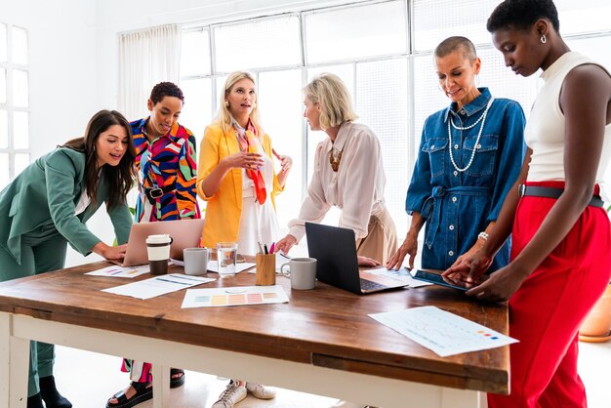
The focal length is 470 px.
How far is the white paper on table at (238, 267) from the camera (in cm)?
179.4
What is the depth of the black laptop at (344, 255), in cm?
142.5
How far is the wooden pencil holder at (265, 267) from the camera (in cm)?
148.7
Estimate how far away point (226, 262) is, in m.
1.62
